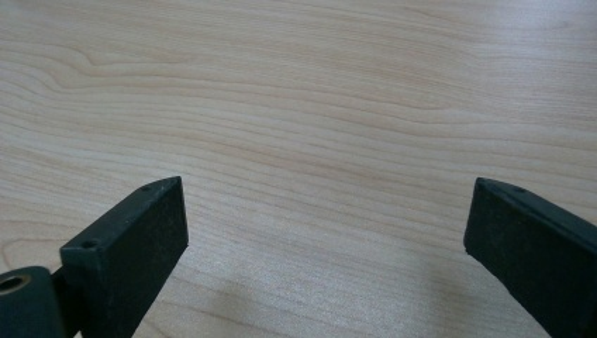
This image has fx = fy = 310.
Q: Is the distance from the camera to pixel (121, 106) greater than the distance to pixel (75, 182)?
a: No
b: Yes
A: b: Yes
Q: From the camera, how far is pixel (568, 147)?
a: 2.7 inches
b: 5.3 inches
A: b: 5.3 inches
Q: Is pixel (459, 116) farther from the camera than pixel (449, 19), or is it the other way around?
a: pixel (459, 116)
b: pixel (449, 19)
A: b: pixel (449, 19)
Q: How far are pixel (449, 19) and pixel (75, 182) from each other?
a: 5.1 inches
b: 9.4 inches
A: b: 9.4 inches
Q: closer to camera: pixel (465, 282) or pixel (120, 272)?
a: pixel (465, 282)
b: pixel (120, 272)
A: b: pixel (120, 272)
